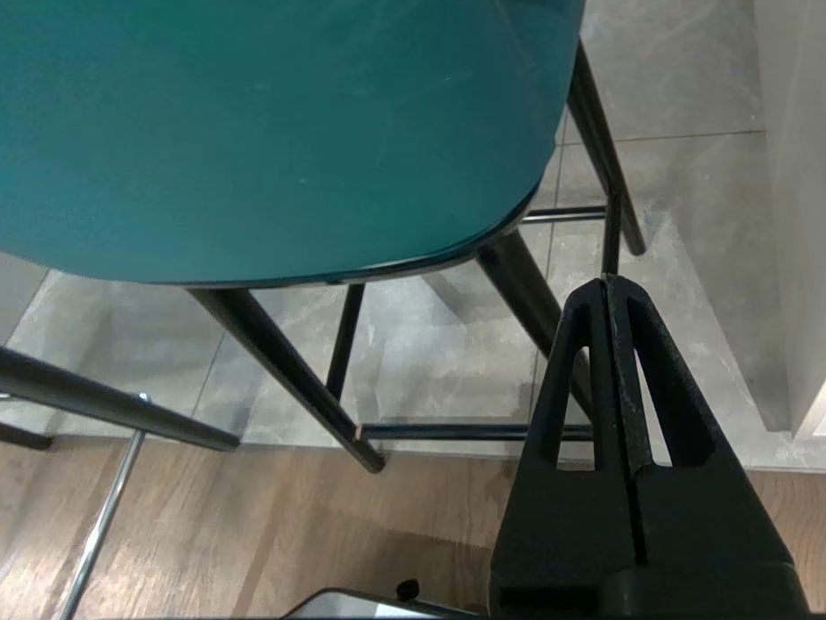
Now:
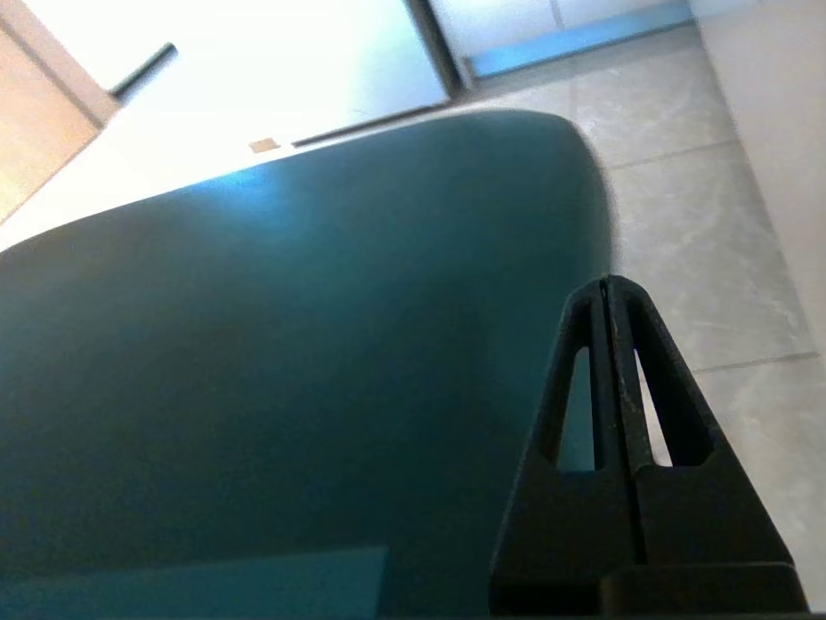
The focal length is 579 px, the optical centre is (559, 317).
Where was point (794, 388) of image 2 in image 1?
[743, 156]
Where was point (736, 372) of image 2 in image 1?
[699, 140]
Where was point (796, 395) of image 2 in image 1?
[743, 161]
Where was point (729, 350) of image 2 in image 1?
[698, 123]
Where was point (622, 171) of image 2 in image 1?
out of view
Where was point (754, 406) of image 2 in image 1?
[708, 167]
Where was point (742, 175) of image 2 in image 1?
out of view
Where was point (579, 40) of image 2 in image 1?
out of view
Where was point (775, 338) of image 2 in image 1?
[738, 116]
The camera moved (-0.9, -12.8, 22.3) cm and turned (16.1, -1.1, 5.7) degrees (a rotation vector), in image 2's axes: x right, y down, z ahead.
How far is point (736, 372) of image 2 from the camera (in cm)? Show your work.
In image 1: (699, 140)
Lens distortion: small
Corrected for the turn = (699, 140) rotated by (-16.1, 1.1, -5.7) degrees = (694, 294)
Parallax in y = 294 - 372 = -78 px
Pixels from centre = 294 - 317 = -23 px
Depth = (focal length × move down - pixels from centre × move ahead) / parallax = (579 × (-12.8) - (-23) × 22.3) / (-78) = (-7411.2 - (-512.9)) / (-78) = -6898.3 / (-78) = 88.4 cm
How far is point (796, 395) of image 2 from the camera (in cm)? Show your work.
In image 1: (743, 161)
Lens distortion: small
Corrected for the turn = (743, 161) rotated by (-16.1, 1.1, -5.7) degrees = (740, 309)
Parallax in y = 309 - 395 = -86 px
Pixels from centre = 309 - 317 = -8 px
Depth = (focal length × move down - pixels from centre × move ahead) / parallax = (579 × (-12.8) - (-8) × 22.3) / (-86) = (-7411.2 - (-178.4)) / (-86) = -7232.8 / (-86) = 84.1 cm
